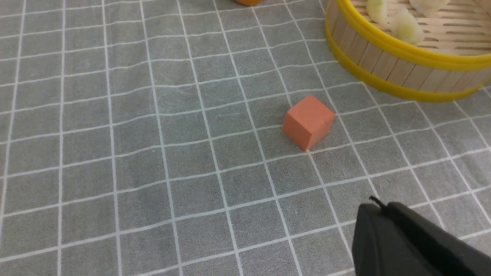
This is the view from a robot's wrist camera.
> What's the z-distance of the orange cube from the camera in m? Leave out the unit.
0.331
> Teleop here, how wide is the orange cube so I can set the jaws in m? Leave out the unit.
0.047
